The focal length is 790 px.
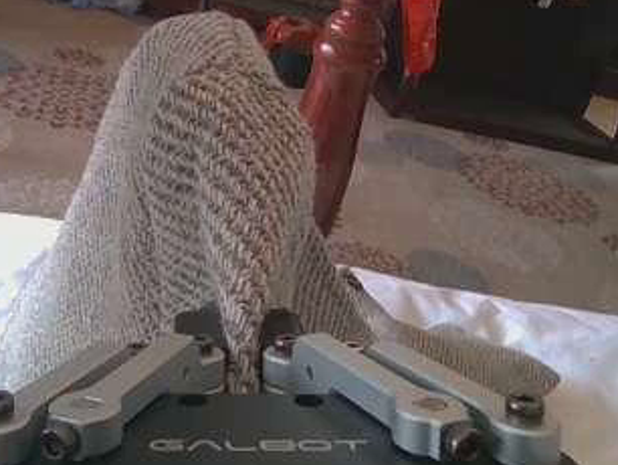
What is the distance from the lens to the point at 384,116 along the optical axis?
11.630 feet

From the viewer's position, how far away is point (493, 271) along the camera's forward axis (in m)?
2.50

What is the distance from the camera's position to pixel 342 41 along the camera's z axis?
95.0cm

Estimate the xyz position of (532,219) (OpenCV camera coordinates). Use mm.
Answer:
(779, -55, 2957)

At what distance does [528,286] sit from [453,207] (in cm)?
47.3

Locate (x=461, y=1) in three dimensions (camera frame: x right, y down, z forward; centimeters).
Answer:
(69.7, -106.7, 368.0)

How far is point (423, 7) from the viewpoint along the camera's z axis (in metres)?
3.29

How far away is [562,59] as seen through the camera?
3978 mm

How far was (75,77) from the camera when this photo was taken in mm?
2929

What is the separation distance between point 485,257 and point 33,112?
1.54 meters

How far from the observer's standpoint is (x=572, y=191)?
335.7 centimetres

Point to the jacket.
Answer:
(184,160)

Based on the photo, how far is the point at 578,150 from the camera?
3.81m
